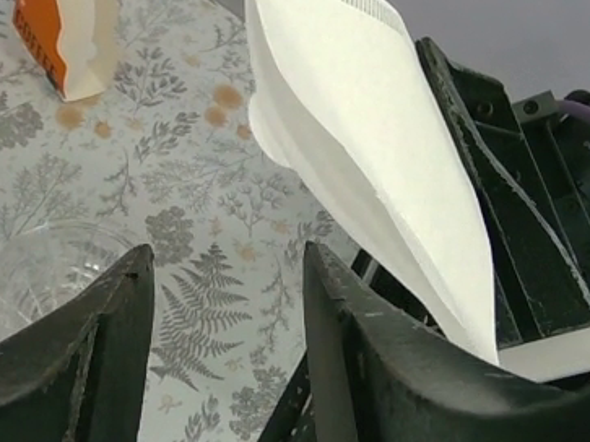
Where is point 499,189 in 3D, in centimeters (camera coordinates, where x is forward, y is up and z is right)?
(23.1, 1.2, 7.1)

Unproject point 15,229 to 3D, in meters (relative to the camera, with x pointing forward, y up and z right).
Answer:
(0.586, -0.009, -0.267)

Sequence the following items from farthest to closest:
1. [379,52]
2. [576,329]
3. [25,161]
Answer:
1. [25,161]
2. [576,329]
3. [379,52]

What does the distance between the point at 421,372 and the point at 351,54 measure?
10.7 centimetres

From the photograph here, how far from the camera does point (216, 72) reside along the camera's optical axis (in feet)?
2.645

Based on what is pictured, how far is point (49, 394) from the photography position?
0.217ft

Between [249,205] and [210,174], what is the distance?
5.7cm

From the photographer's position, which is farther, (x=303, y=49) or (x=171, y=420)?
(x=171, y=420)

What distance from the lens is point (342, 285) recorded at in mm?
116

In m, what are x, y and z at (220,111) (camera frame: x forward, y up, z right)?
(0.773, 0.135, -0.093)

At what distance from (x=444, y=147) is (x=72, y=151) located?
1.755ft

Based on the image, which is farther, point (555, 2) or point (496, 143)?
point (555, 2)

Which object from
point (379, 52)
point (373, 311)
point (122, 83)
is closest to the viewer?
point (373, 311)

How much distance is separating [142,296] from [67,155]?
573 millimetres

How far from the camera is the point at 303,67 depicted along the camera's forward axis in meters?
0.150

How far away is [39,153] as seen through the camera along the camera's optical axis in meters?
0.636

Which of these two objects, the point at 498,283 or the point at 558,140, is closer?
the point at 498,283

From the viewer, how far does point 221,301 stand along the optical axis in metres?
0.647

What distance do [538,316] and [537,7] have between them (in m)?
0.643

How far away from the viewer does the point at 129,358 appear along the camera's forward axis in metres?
0.111

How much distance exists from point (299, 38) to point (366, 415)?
98 mm

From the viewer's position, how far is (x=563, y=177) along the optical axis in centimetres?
27.5

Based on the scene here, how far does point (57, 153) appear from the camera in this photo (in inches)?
25.39
